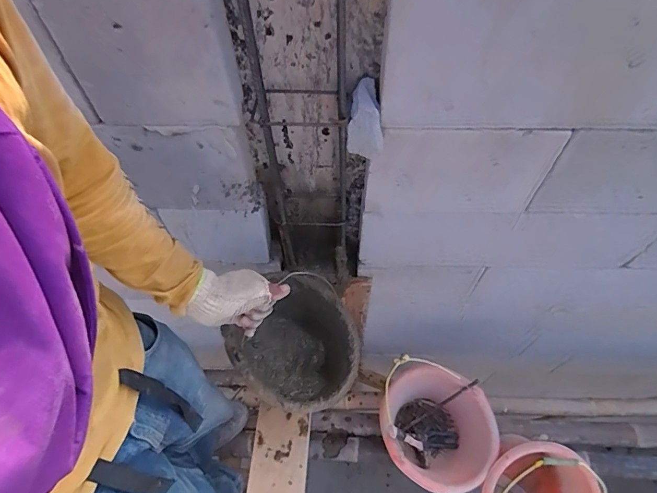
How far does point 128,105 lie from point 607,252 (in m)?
0.92

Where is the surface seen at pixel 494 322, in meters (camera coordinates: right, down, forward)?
(0.472, 0.215, 1.164)

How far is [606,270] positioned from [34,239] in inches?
40.68

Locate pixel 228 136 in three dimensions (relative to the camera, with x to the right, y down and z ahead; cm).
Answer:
(-15.2, -16.8, 63.6)

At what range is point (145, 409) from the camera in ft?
1.84

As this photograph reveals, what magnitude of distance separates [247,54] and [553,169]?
0.51 m

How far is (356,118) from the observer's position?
0.60 meters

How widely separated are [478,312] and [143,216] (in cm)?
92.4

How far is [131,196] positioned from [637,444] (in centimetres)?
141.1

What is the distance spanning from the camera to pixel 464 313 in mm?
1134

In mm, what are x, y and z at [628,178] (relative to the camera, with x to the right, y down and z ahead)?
(490, -110, 671)

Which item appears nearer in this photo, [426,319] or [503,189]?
[503,189]

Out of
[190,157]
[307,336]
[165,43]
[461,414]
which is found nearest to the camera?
[165,43]

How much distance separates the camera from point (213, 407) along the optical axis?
77.9cm

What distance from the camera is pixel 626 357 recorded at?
1.38 metres

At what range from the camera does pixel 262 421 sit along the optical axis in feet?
2.65

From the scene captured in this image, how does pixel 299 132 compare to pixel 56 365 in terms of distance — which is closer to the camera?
pixel 56 365

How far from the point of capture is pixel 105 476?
472mm

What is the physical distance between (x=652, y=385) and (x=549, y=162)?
139.4 centimetres

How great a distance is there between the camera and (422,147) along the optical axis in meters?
0.64

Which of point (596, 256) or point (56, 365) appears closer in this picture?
point (56, 365)

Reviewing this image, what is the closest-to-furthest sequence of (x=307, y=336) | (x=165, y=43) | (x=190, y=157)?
(x=165, y=43)
(x=190, y=157)
(x=307, y=336)

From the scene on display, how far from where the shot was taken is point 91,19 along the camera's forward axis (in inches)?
19.27
